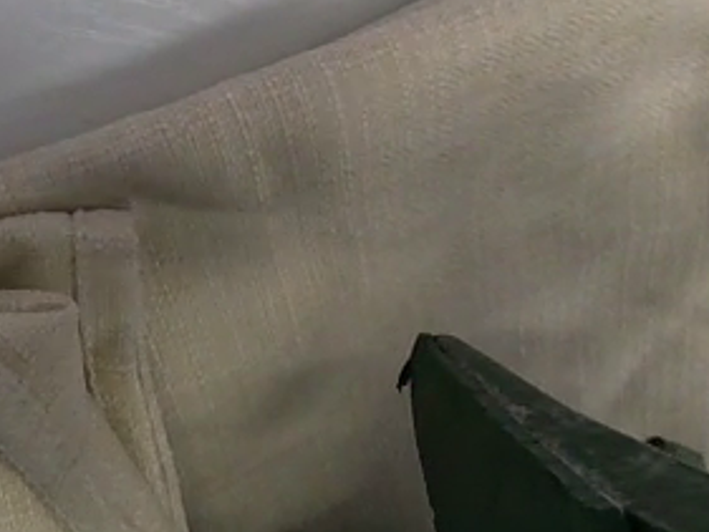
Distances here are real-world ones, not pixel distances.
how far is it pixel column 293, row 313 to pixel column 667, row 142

~0.085 m

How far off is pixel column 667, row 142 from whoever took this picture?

~0.212 m

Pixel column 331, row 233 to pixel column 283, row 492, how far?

~0.067 m

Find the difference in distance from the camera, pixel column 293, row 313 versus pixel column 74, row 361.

~0.035 m

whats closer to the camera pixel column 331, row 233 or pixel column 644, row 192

pixel column 331, row 233

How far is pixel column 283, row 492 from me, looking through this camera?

~0.219 m

